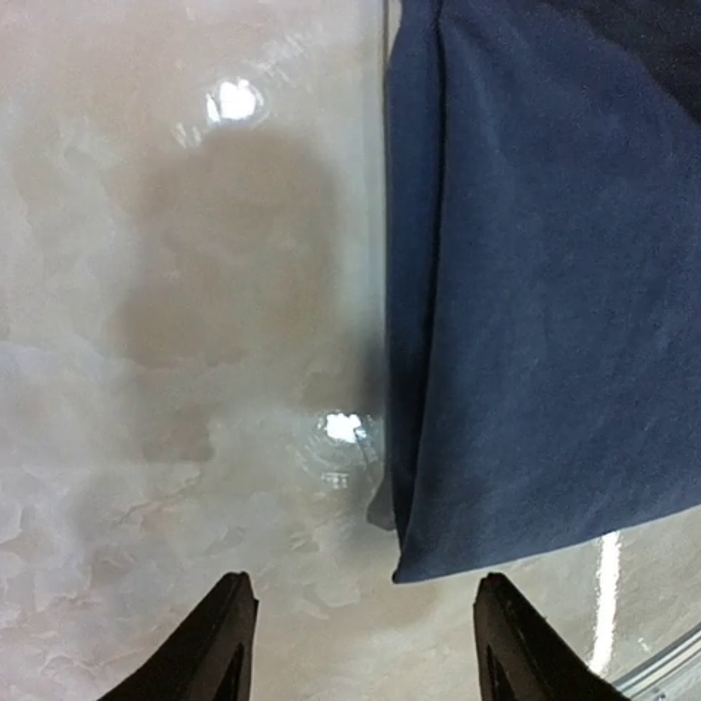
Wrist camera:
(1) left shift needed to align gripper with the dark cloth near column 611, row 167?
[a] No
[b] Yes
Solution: a
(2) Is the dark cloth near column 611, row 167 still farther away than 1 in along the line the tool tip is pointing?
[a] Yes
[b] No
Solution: a
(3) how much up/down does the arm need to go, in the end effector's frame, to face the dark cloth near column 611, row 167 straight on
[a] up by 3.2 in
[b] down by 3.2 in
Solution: a
